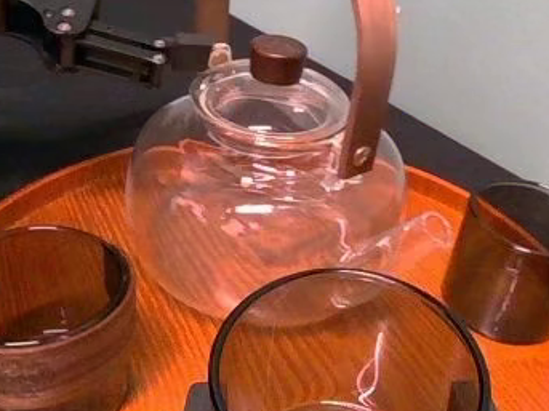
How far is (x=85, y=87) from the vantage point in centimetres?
52.1

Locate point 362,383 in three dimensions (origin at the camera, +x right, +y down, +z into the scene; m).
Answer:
(0.028, 0.057, 0.199)

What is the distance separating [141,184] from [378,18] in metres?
0.136

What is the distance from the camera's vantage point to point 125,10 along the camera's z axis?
69.5 centimetres

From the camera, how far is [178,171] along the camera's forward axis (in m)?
0.290

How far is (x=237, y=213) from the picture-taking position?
0.906 feet

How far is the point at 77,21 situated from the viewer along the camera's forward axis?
29.7cm

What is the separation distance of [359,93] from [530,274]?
0.414 ft

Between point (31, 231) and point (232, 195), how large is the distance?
83mm

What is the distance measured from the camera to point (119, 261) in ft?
0.820

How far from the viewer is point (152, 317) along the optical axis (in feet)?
1.005

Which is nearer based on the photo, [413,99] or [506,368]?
[506,368]

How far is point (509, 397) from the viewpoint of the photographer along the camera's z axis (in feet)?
0.931

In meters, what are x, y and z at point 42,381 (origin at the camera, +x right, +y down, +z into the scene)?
(-0.077, 0.059, 0.214)

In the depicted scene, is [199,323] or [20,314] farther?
[199,323]

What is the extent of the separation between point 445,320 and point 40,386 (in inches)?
5.33

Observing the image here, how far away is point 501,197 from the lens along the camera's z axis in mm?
325

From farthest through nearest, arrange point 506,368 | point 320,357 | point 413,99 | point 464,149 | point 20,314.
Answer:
point 413,99
point 464,149
point 506,368
point 20,314
point 320,357

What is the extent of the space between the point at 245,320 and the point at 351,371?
0.044 meters

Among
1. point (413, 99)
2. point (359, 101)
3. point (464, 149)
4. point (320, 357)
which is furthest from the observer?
point (413, 99)

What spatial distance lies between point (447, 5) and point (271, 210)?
1.011 ft

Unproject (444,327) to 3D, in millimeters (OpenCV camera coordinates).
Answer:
(48, 35, 176)

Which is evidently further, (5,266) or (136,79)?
(136,79)
